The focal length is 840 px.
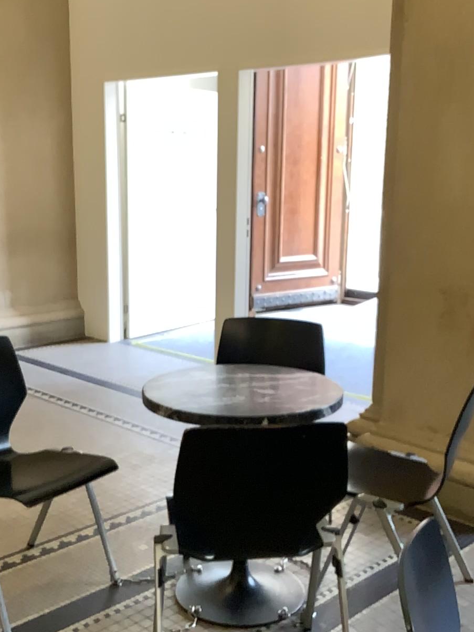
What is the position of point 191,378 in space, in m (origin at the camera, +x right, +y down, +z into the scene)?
(-0.16, 0.21, 2.85)

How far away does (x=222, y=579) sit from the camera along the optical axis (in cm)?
274

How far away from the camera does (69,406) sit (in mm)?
4741

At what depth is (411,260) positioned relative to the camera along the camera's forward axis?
3.59 metres

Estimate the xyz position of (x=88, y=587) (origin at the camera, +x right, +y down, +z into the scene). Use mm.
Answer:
(-504, 923, 2840)

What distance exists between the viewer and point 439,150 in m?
3.42

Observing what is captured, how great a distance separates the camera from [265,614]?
2.67 meters

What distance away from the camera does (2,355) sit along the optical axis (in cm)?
299

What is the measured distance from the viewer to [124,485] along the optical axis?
375 centimetres

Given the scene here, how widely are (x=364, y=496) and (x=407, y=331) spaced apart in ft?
3.66

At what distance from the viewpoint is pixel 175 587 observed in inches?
108

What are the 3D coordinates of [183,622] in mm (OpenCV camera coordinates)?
(-169, 965, 2627)

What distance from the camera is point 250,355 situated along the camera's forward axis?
3223 mm
